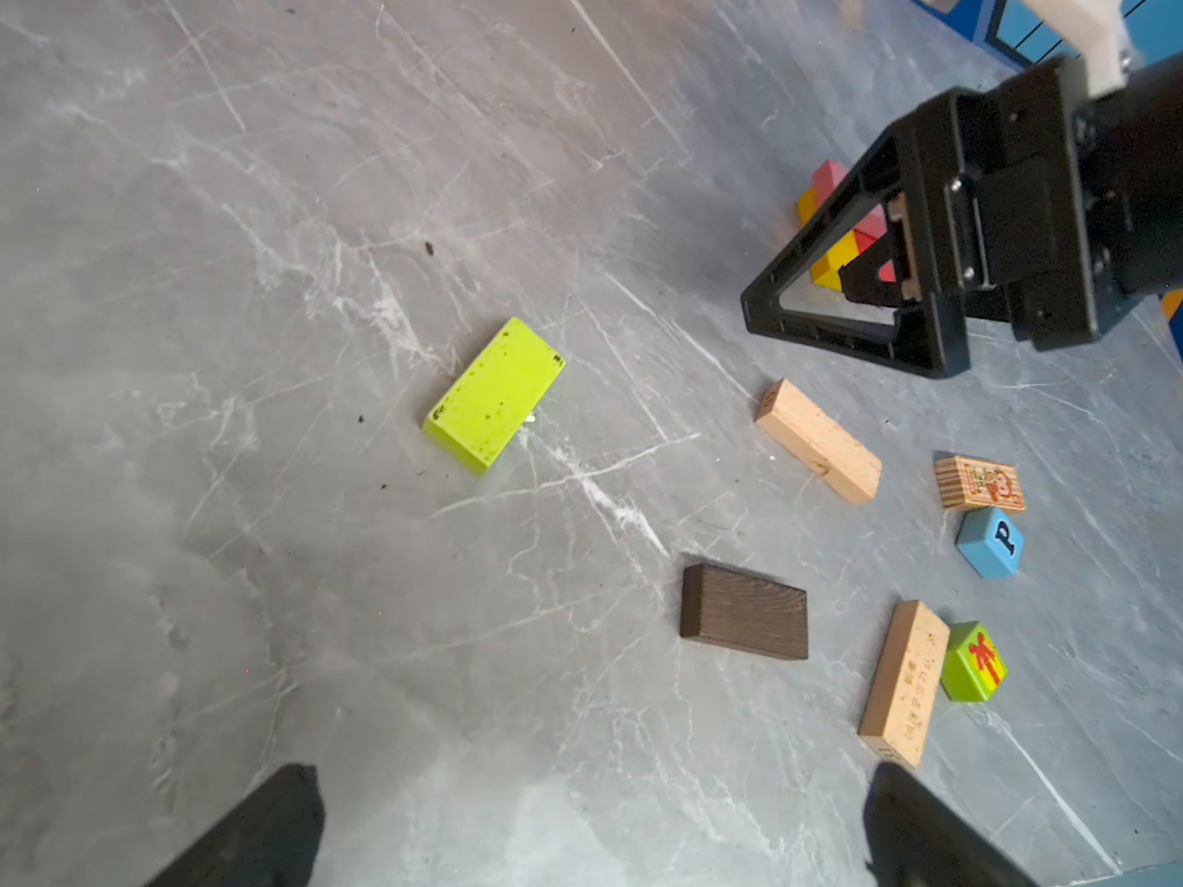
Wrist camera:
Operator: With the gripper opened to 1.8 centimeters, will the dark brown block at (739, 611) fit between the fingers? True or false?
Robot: false
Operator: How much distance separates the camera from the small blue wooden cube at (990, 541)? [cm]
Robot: 33.0 centimeters
